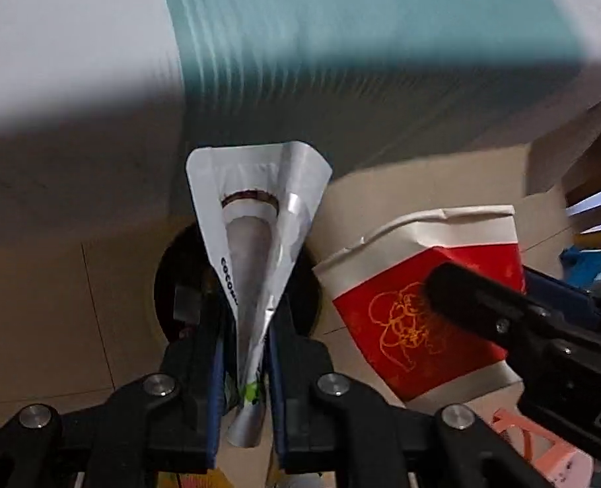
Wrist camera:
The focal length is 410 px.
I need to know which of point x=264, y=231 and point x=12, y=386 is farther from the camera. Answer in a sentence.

Point x=12, y=386 is the more distant one.

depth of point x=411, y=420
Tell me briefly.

78 millimeters.

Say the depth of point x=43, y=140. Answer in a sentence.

It's 96 millimeters away.

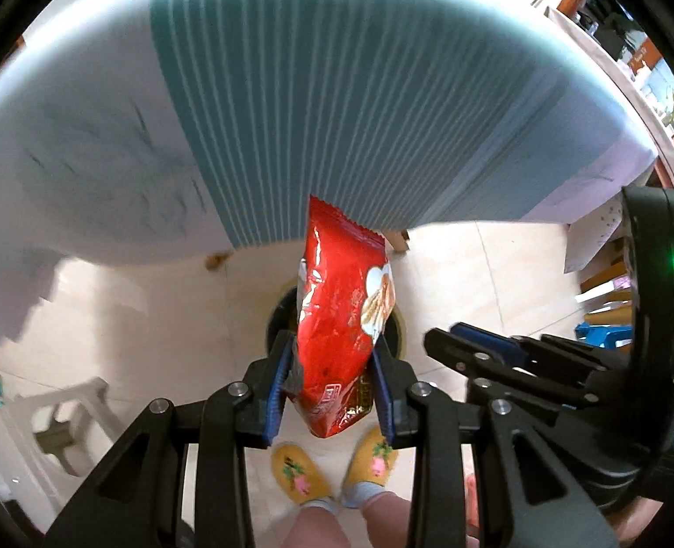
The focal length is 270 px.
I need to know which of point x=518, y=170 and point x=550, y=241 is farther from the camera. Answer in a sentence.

Point x=550, y=241 is the more distant one.

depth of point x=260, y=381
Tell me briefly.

85 millimeters.

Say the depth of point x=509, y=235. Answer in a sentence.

It's 769 millimeters away.

